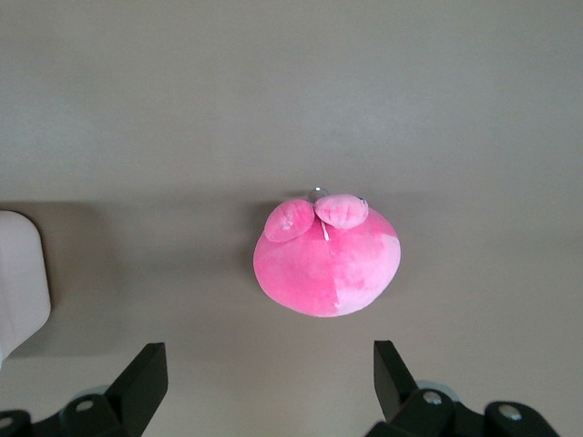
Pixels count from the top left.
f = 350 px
**Is the camera more than 76 cm away from the surface at (249,228)? Return JSON.**
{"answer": false}

**The surface at (414,238) is how far from the camera? (in centimeters) Return JSON.**
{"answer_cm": 53.1}

**i need the depth for the surface at (6,229)
(in centimeters) Return JSON.**
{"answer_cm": 46.8}

**What's the z-distance of the surface at (332,331) from the camera? (in centimeters) Return JSON.**
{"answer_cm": 56.3}

**What is the distance between the camera and the surface at (511,116)? (in centimeters) Return JSON.**
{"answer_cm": 49.5}

**What's the camera depth reading for the surface at (271,147)? (in centimeters) Return JSON.**
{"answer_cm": 50.9}

